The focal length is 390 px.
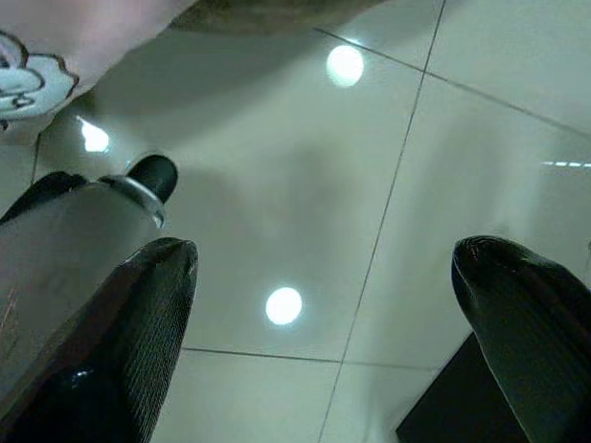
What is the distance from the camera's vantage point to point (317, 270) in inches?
27.38

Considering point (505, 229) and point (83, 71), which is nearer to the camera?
point (83, 71)

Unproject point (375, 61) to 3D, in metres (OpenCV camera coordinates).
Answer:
(0.136, -0.271, 0.651)

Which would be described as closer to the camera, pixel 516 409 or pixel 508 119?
pixel 516 409

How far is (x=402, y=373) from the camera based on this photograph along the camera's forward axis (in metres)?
0.81

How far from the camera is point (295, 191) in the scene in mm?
654

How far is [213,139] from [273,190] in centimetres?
12.7

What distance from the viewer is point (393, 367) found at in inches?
31.58

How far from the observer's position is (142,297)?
70 millimetres

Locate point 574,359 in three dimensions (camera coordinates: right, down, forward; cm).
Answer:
(4.4, 2.2, 6.2)

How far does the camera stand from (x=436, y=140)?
0.72m

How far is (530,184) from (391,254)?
371 mm

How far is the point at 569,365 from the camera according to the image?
0.206 ft

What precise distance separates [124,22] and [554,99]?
0.91m

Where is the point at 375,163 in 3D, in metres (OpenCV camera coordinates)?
(0.143, -0.103, 0.686)

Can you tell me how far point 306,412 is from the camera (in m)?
0.76

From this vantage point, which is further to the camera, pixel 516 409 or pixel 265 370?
pixel 265 370

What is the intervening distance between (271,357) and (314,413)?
163 mm

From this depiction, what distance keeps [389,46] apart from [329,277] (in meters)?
0.42

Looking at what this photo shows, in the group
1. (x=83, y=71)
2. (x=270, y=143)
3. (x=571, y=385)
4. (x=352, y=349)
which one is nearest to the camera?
(x=571, y=385)

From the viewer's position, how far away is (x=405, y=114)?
0.69 meters

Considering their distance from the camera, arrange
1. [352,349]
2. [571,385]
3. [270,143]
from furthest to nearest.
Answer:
[352,349]
[270,143]
[571,385]

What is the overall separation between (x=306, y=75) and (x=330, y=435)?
701 mm
